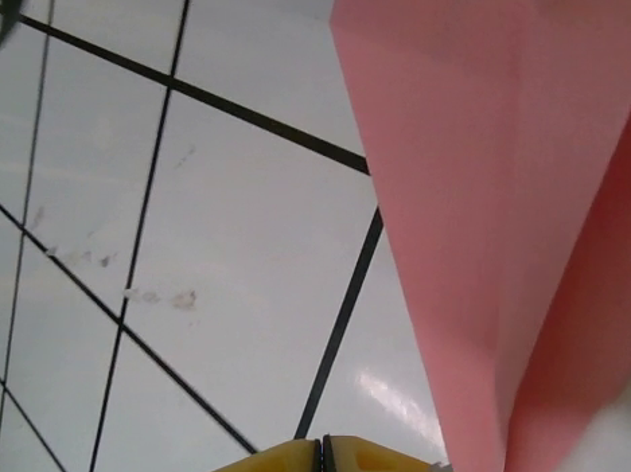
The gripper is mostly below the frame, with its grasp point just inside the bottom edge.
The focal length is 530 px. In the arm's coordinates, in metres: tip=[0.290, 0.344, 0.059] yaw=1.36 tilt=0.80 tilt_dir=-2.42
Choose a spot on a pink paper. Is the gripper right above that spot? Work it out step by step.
Pink paper: pixel (495, 58)
Spot straight below the gripper: (446, 404)
Offset right in the picture ≈ 0.015 m
Offset up in the picture ≈ 0.079 m
Picture right, in the arm's axes = (cos(yaw), sin(yaw)) = (cos(1.36), sin(1.36)) = (0.209, 0.978)
Picture up, in the arm's axes = (-sin(yaw), cos(yaw)) = (-0.978, 0.209)
Move = offset right * picture right + offset up * picture up = 0.015 * (0.209, 0.978) + 0.079 * (-0.978, 0.209) = (-0.074, 0.031) m
New position = tip + move = (0.290, 0.344) + (-0.074, 0.031) = (0.216, 0.375) m
Distance to move = sqrt((-0.074)^2 + 0.031^2) = 0.080 m
Lined up (within 0.02 m)? 0.080 >= 0.02, so no
